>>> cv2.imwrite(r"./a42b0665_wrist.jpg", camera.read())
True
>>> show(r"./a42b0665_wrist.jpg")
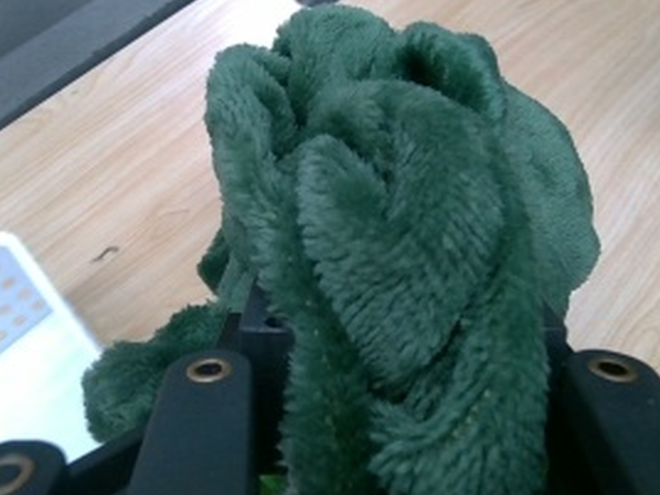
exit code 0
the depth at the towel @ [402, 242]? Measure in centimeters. approx. 7.2 cm
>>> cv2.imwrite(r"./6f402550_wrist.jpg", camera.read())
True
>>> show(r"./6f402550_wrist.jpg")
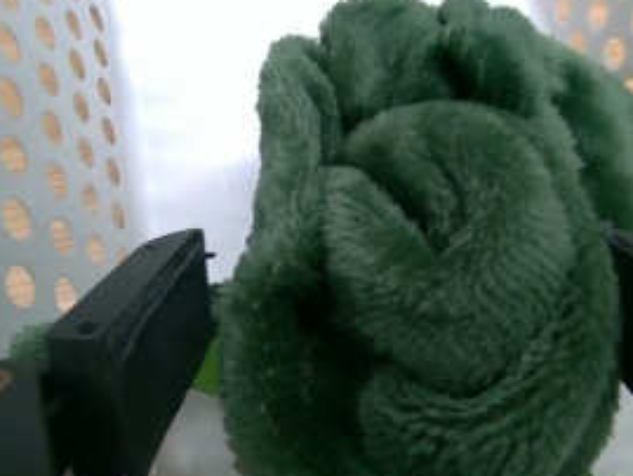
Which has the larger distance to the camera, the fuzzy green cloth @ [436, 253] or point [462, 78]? point [462, 78]
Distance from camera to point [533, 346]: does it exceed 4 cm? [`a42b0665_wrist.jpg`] yes
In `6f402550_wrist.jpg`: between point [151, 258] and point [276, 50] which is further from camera point [276, 50]
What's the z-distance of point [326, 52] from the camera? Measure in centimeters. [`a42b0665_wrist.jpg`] approx. 10.1 cm
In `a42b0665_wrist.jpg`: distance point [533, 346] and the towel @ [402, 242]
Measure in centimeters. approx. 2.2 cm
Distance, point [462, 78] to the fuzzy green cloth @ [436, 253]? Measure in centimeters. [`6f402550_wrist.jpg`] approx. 4.8 cm
